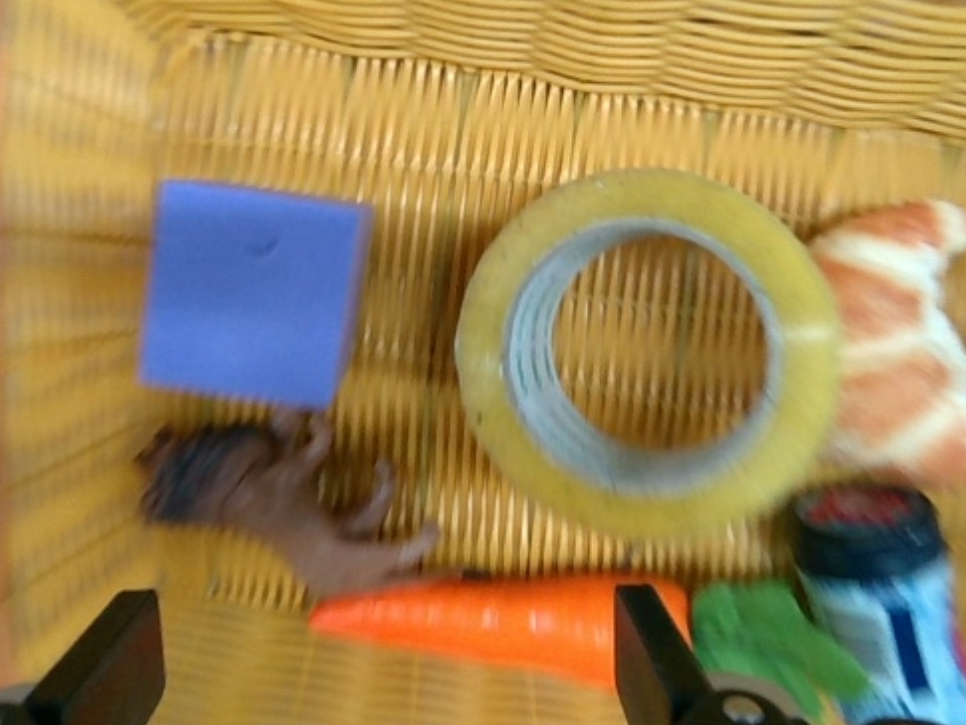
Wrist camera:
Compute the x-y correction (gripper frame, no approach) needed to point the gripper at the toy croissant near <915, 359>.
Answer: 6.5 in right, 1.4 in up
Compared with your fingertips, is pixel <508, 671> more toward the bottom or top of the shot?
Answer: bottom
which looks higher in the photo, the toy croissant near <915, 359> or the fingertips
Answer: the toy croissant near <915, 359>
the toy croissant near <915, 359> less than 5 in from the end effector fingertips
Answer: no
